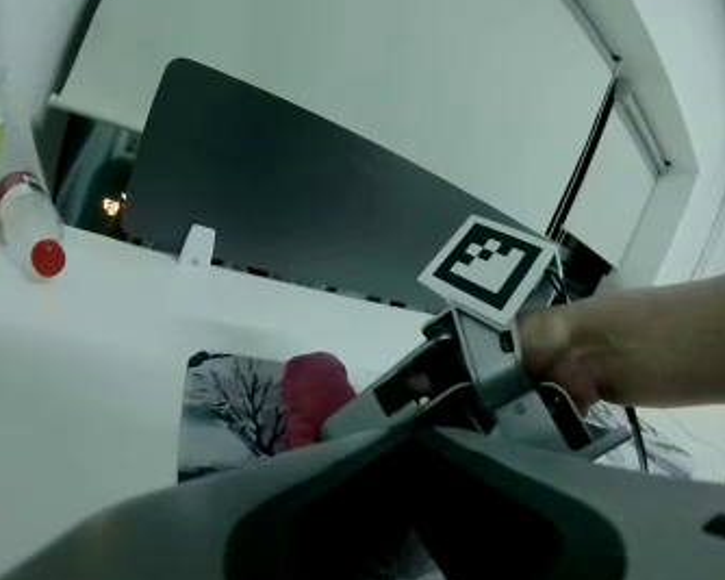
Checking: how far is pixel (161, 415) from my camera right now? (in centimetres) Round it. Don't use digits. Twenty-one centimetres.
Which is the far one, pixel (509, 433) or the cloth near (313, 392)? The cloth near (313, 392).
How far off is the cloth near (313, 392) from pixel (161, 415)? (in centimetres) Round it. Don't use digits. Eleven centimetres.
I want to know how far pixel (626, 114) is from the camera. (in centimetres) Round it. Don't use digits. Ninety-nine centimetres.
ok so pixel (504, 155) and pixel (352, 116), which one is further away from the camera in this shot Pixel (504, 155).
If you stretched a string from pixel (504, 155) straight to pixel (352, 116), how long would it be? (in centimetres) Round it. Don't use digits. Forty-four centimetres.
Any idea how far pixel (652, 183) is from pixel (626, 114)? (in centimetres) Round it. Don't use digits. Fifty-five centimetres.
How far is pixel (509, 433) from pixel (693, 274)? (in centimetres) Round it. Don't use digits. Two hundred eighty-six centimetres.
